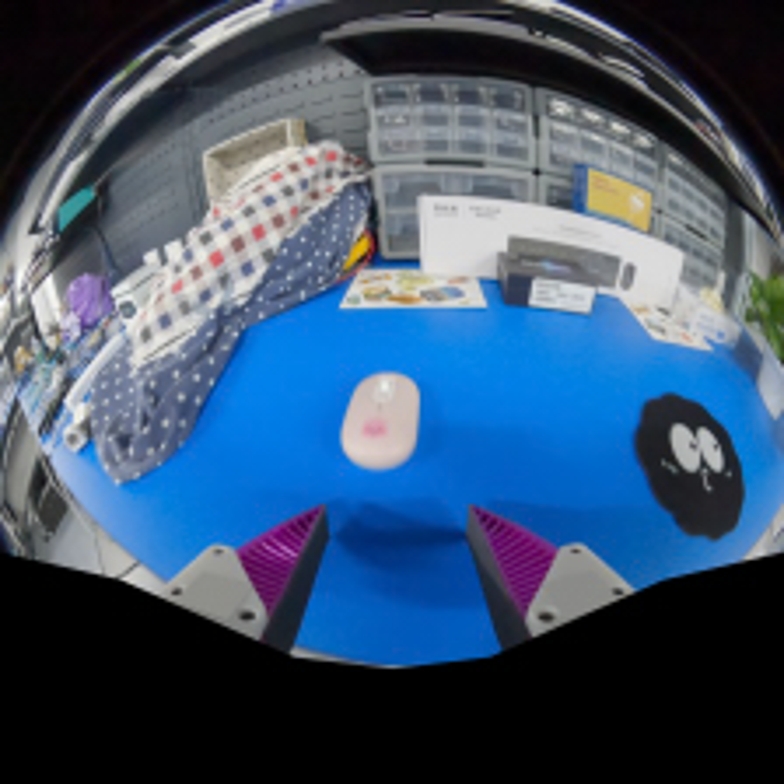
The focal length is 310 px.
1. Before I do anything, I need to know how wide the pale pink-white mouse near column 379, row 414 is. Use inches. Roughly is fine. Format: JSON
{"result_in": 2}
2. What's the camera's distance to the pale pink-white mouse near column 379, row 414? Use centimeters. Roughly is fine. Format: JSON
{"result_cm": 24}
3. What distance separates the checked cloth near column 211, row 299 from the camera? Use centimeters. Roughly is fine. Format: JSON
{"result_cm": 36}
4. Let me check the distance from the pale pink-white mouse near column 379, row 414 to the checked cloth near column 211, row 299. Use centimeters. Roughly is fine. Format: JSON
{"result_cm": 31}
